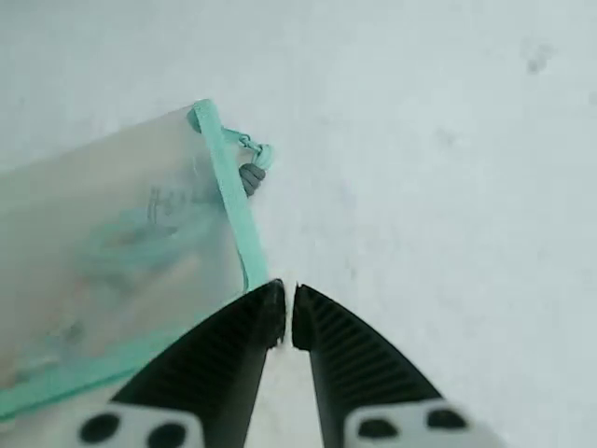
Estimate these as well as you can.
Quick one: depth of the spot at (298, 402) in millimetres? No need to be exact. Say it as you would aloud. Answer: Two hundred fifty-six millimetres.
does the spot at (314, 420) sit further than 450 millimetres away from the lens
Write 1 for yes and 0 for no. Answer: 0
What's the as-the-crow-flies distance from the spot at (314, 420) to the spot at (26, 231) in millimetres? No need to be exact. Say it as you would aloud. Answer: Two hundred fifteen millimetres.
Estimate how far from the lens the spot at (26, 231) is. Measure in millimetres. No need to be exact. Say it as you would aloud. Answer: Two hundred sixty-eight millimetres.
Depth of the spot at (455, 365) from the viewer in millimetres? No need to be exact. Say it as you would aloud. Answer: Two hundred fifty-seven millimetres.
For this image, determine the depth of the spot at (363, 293). Measure in millimetres. No need to be exact. Say it as you would aloud. Answer: Two hundred sixty-six millimetres.
I want to know how far the spot at (521, 387) is from the camera. Measure in millimetres. No need to be exact. Say it as you would aloud. Answer: Two hundred fifty-six millimetres.
Measure how far the spot at (455, 365) and the spot at (363, 293) are from each other. Measure in millimetres. No need to be exact. Say it as you would aloud. Answer: Seventy millimetres.
